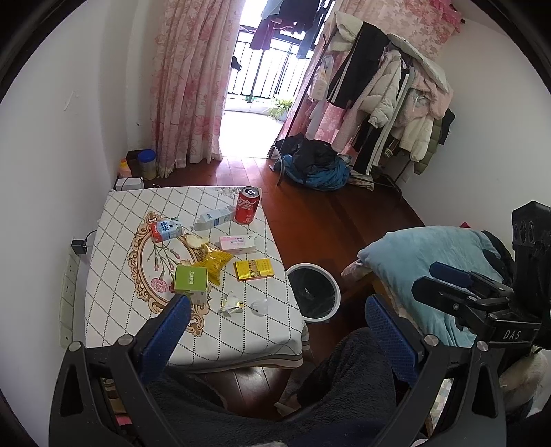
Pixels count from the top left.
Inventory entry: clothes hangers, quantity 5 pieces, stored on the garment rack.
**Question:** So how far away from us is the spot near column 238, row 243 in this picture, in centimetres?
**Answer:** 56.3 centimeters

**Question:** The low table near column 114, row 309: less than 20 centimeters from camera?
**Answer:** no

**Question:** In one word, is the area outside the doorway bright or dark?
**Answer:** Bright

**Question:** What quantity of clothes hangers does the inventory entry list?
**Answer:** 5 pieces

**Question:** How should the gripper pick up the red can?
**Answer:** Grip its sides gently, keeping it upright.

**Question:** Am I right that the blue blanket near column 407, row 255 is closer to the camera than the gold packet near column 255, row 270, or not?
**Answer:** no

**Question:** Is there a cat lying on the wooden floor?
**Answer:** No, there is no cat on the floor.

